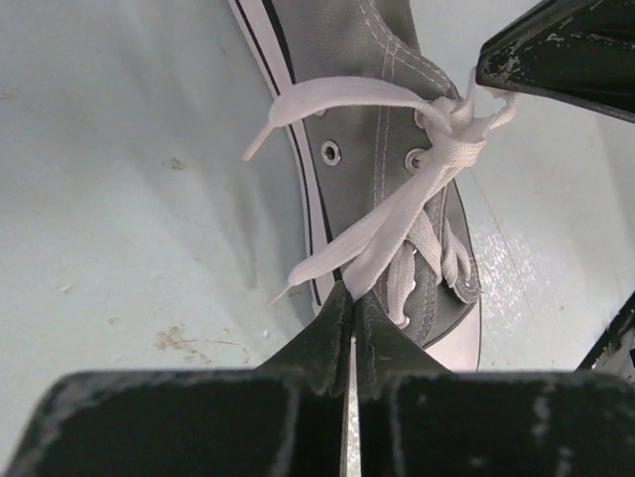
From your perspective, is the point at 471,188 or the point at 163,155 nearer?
the point at 163,155

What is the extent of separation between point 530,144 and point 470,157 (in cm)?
14.9

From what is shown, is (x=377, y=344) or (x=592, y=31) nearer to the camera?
(x=377, y=344)

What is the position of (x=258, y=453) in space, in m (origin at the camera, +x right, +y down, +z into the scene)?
(-0.004, 0.015, 0.031)

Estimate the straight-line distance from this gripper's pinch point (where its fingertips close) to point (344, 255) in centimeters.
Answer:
1.2

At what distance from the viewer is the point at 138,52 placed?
154 millimetres

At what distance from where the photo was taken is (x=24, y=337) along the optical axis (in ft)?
0.516

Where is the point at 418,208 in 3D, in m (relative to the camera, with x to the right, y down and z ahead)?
(0.034, -0.010, 0.141)

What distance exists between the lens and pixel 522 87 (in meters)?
0.153

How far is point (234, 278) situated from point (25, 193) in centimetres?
7.8

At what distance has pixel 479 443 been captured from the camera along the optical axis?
3.0 centimetres

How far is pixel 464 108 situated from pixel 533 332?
0.228 m

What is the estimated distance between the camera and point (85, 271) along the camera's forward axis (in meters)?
0.161

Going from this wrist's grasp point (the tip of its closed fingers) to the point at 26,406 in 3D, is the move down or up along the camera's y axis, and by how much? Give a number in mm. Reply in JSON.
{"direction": "down", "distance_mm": 42}

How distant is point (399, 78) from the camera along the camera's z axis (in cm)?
13.4

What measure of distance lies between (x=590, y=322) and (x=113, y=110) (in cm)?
37.0

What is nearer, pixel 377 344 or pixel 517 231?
pixel 377 344

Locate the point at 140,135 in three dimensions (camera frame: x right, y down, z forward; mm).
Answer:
(-63, -37, 160)

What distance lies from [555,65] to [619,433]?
150 mm

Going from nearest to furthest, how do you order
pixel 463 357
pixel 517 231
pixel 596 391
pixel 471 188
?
pixel 596 391 < pixel 463 357 < pixel 471 188 < pixel 517 231

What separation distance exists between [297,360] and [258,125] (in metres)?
0.120

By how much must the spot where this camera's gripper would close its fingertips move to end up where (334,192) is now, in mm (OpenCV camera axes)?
(-6, -35, 6)

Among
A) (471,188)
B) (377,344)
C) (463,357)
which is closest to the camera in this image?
(377,344)

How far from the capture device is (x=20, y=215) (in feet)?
0.490

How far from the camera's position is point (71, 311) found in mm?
162

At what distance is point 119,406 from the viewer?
3.4 cm

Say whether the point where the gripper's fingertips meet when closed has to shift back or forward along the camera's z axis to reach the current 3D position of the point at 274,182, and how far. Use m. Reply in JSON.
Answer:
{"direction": "forward", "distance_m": 0.038}
